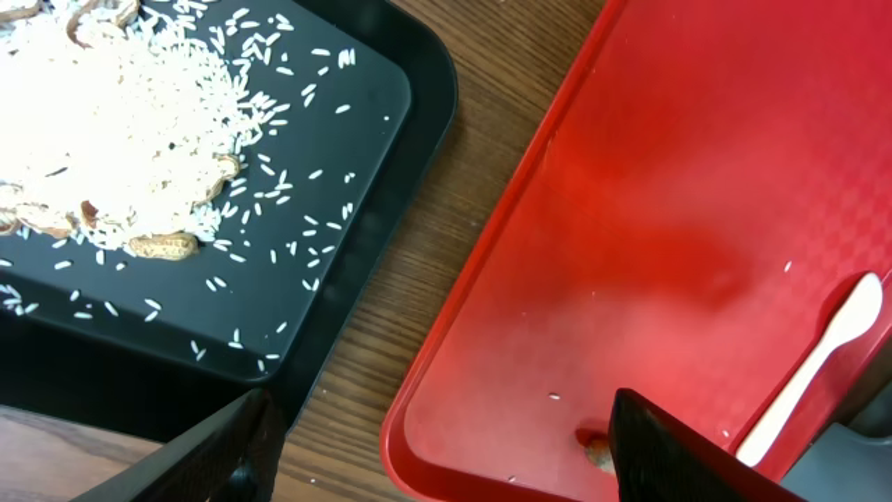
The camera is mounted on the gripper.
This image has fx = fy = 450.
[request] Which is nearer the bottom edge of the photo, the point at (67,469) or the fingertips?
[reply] The point at (67,469).
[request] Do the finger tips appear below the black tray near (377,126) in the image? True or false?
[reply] True.
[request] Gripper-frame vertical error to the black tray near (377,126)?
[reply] Up by 0.035 m.
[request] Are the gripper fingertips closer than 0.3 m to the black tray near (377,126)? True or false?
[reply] True.
